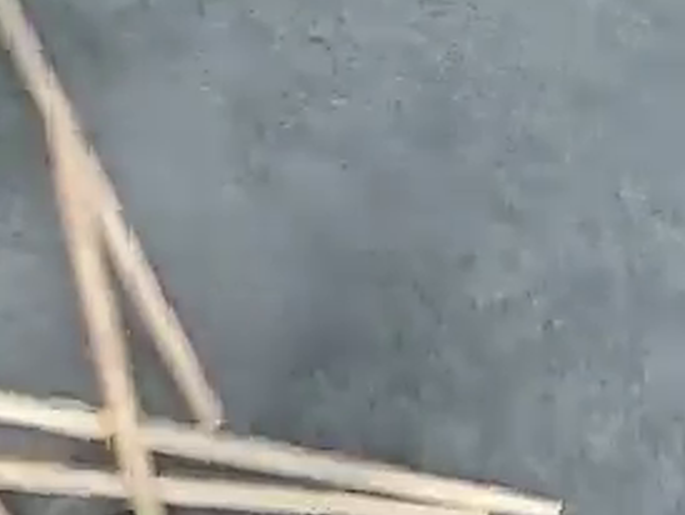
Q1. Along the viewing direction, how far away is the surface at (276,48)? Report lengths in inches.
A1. 12.3 in

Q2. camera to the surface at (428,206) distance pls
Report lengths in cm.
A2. 31.4 cm

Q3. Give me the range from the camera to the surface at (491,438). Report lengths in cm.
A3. 30.0 cm

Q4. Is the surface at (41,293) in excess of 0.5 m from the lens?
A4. No

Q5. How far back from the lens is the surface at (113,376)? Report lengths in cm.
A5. 26.7 cm

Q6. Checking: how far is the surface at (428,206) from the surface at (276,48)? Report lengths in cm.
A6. 5.9 cm

